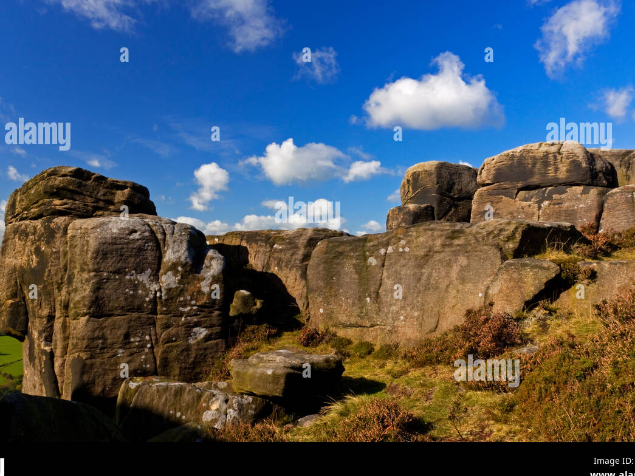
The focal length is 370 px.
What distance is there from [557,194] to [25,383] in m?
20.2

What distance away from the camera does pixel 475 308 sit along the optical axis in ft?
32.2

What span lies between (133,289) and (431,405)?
8826 mm

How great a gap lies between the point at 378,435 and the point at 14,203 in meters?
14.4

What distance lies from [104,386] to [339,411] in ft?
23.7

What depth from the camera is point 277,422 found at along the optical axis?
305 inches

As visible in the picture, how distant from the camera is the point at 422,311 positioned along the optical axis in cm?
1068

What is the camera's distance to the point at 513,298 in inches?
368

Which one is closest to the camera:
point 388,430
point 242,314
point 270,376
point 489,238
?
point 388,430

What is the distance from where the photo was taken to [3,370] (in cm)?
4971

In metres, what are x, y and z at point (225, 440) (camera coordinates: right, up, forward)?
(-1.77, -3.87, 7.06)

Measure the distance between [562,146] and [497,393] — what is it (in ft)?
39.1

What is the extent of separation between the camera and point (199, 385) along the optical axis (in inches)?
347

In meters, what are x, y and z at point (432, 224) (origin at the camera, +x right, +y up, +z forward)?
(3.53, 0.41, 11.57)

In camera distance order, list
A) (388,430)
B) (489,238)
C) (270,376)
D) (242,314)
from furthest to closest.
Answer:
(242,314)
(489,238)
(270,376)
(388,430)

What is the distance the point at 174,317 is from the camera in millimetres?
11376

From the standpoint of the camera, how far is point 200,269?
1199 centimetres

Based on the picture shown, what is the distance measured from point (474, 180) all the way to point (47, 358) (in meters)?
17.3

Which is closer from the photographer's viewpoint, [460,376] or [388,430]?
[388,430]

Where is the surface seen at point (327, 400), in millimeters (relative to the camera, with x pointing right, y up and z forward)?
(217, -3721, 8529)

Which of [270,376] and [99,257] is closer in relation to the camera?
[270,376]

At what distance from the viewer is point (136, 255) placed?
11331mm

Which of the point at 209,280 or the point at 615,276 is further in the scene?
the point at 209,280
